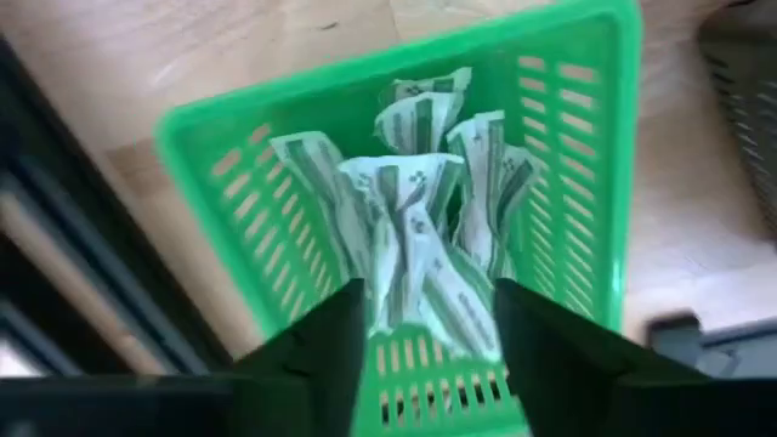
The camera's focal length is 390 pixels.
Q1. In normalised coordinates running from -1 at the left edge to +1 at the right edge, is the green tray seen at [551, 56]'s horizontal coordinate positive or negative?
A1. Positive

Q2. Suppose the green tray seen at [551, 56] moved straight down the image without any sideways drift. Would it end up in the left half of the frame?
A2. No

